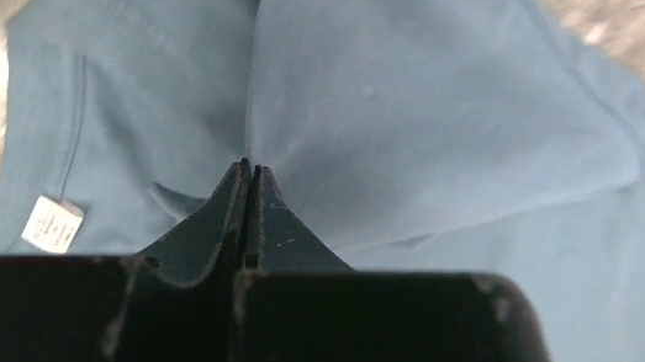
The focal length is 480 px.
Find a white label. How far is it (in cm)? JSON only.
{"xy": [51, 228], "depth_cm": 21.9}
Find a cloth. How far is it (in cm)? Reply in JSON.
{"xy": [295, 10], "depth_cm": 21.1}
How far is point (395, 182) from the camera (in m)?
0.239
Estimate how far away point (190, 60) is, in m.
0.208
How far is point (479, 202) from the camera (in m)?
0.251
